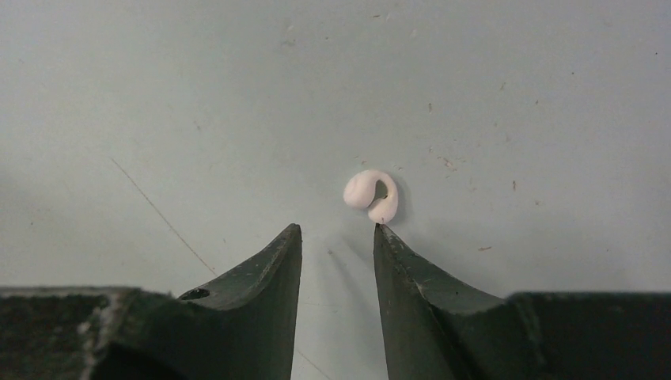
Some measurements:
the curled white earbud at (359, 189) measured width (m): 0.020
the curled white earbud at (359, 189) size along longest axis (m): 0.028
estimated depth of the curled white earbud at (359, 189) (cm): 16.8
